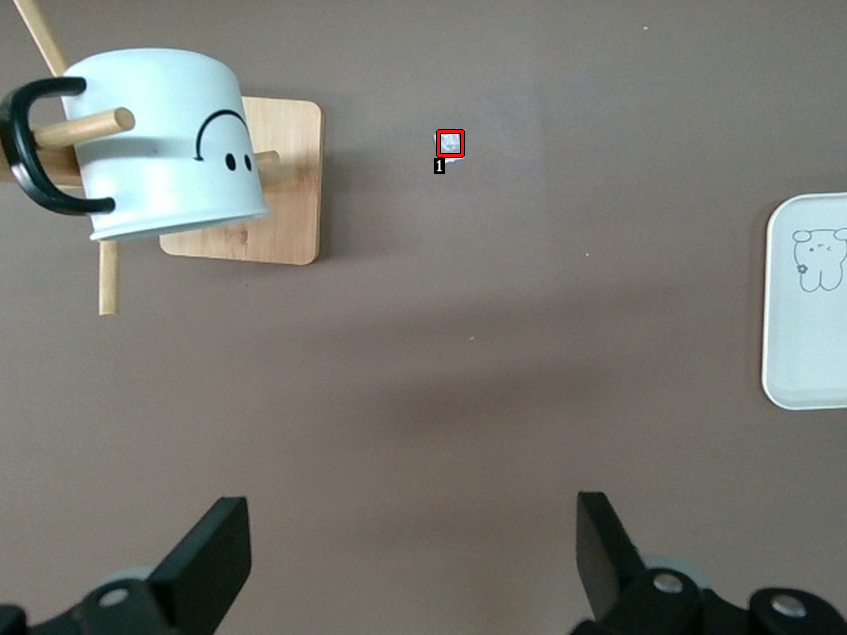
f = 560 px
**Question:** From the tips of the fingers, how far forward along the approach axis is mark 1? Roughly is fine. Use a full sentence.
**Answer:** To be level with mark 1, the gripper must still advance 0.40 metres.

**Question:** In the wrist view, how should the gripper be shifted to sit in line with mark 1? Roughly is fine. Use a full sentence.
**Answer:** The planar move that aligns the end effector with mark 1 is 0.01 metres right and 0.18 metres up.

